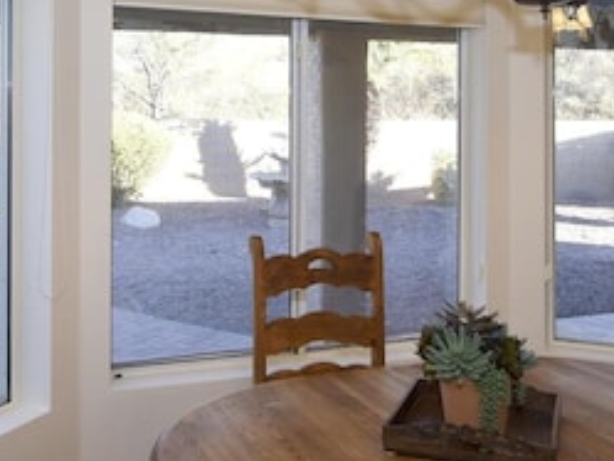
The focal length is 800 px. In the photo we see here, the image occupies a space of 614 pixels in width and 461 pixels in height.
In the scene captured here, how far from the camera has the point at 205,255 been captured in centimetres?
305

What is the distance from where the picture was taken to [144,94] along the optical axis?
9.47ft

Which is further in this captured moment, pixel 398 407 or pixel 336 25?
pixel 336 25

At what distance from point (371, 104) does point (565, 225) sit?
0.96 m

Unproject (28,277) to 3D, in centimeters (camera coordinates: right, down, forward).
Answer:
(-88, 14, 265)

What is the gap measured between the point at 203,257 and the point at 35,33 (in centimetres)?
100

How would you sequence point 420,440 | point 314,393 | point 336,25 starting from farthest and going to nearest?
point 336,25 → point 314,393 → point 420,440

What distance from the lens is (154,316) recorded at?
9.84ft

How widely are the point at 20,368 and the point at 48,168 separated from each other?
2.12ft

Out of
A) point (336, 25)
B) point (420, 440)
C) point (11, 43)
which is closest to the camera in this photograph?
point (420, 440)

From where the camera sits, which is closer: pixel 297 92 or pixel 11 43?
pixel 11 43

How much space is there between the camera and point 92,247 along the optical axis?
276cm

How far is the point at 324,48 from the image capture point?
3.07 metres

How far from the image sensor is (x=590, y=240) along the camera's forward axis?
3258 mm

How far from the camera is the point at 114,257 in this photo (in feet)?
9.57

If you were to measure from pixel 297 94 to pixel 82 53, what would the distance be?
2.67ft

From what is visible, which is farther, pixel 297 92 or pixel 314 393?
pixel 297 92

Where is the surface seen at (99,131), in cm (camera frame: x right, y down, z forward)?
(-69, -34, 274)

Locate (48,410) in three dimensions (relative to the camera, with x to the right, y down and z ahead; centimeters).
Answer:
(-81, 56, 266)

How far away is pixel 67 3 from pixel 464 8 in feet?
4.97

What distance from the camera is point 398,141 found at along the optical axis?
10.6ft

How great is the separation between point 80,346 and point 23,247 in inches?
15.5

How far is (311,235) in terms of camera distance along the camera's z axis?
10.4ft
